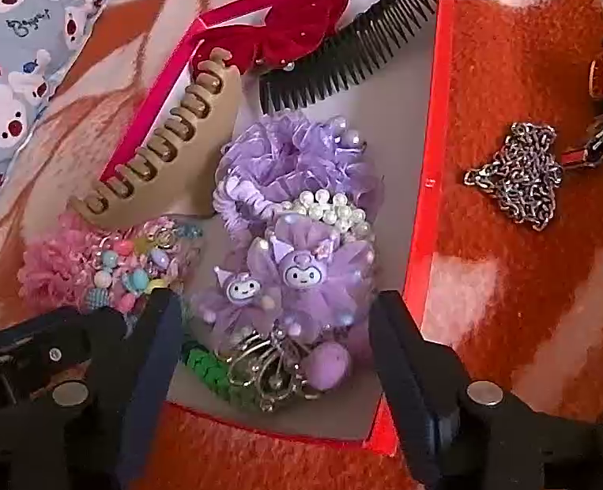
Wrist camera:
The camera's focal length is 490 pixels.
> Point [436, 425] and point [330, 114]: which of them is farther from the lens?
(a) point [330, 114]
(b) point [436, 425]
(a)
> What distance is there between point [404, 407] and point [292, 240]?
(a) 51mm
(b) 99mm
(b)
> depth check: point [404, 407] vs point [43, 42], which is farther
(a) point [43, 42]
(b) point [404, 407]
(a)
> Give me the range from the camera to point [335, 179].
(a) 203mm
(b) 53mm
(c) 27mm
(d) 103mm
(a)
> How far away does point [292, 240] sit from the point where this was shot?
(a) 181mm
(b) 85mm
(a)
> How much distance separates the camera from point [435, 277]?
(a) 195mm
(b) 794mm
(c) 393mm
(a)
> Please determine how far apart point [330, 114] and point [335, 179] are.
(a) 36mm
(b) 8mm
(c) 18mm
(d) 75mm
(d)
